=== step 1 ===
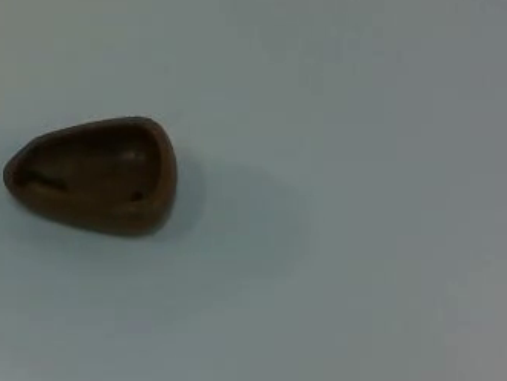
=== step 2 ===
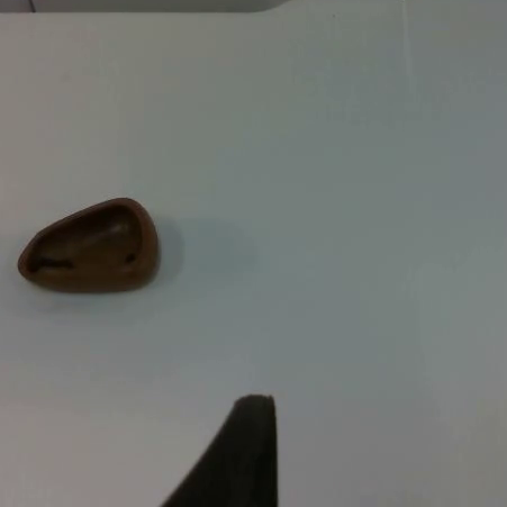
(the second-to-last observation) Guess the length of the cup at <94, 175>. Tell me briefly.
A ruler laid along the cup at <94, 175> would read about 94mm.
